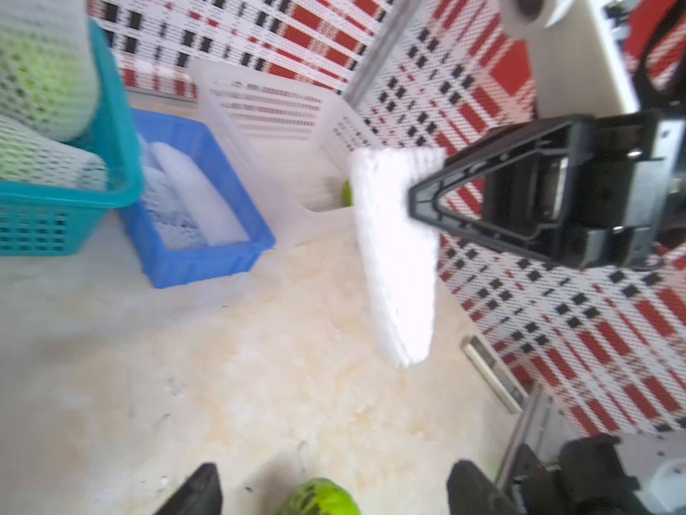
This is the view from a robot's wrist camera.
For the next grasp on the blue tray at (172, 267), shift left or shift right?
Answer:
left
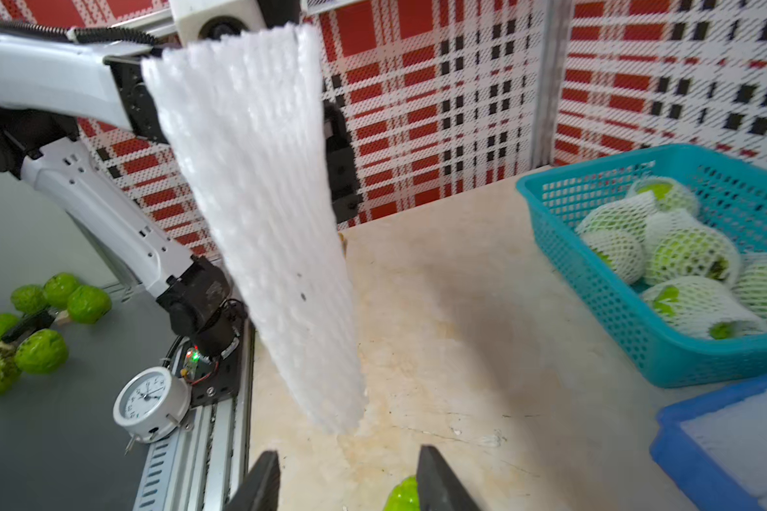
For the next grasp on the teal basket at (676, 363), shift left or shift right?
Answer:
right
